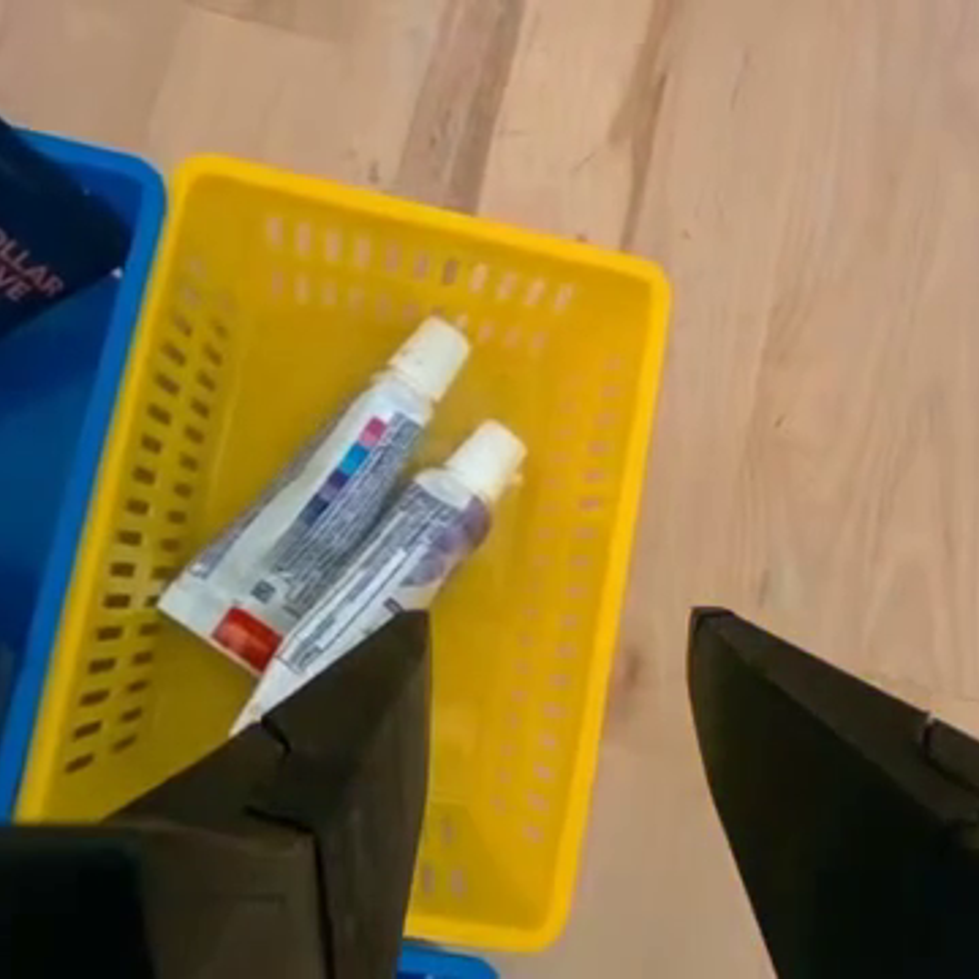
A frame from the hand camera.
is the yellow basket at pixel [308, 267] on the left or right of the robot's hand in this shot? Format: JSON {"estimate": "left"}
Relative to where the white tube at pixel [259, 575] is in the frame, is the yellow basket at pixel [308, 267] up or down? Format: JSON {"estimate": "up"}
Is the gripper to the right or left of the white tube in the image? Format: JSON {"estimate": "right"}
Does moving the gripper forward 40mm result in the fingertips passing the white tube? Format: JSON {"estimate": false}
